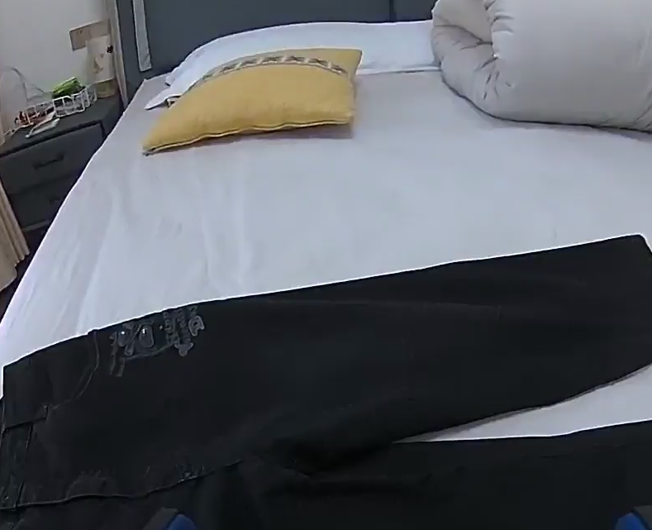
The range from the camera to pixel (226,504) is 29.2 centimetres.
Pixel (406,157) sits 81.4 centimetres from the camera.
Between the bed at (402,220) and the yellow pillow at (254,104), the object deeper in the scene is the yellow pillow.
The direct distance between pixel (174,53) and the yellow pillow at (254,104) works out to 106.2 centimetres.
The camera's distance to pixel (174,53) is greater than its distance to pixel (603,253) by 125.2 centimetres.
Pixel (61,89) lies at roughly 170.5 centimetres from the camera.
From the lens, pixel (421,50) is about 152.5 centimetres away.
